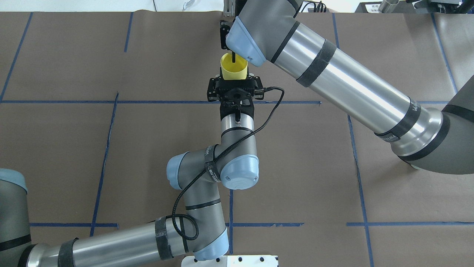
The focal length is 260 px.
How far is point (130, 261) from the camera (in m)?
0.483
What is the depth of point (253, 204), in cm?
77.7
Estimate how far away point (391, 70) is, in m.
0.944
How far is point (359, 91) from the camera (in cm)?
39.6
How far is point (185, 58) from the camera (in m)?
0.966
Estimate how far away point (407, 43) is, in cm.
98.8
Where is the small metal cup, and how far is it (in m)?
(386, 6), 1.077 m
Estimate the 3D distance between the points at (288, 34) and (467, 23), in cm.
108.9
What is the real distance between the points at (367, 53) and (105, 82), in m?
0.972
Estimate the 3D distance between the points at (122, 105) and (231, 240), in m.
0.573
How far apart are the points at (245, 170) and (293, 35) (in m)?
0.246
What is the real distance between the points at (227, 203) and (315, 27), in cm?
75.0
